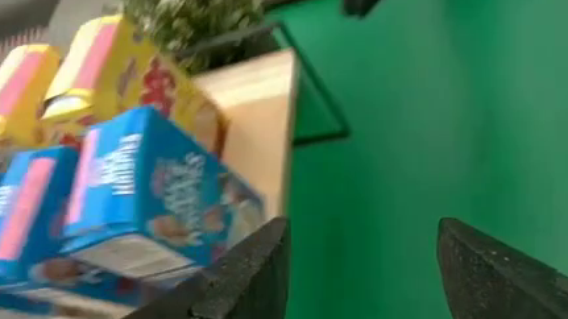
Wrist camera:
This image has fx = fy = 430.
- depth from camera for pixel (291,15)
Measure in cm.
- Roughly 64.1 cm from the viewpoint.
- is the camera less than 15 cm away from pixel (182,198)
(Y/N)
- N
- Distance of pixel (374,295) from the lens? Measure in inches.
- 15.3 in, roughly.
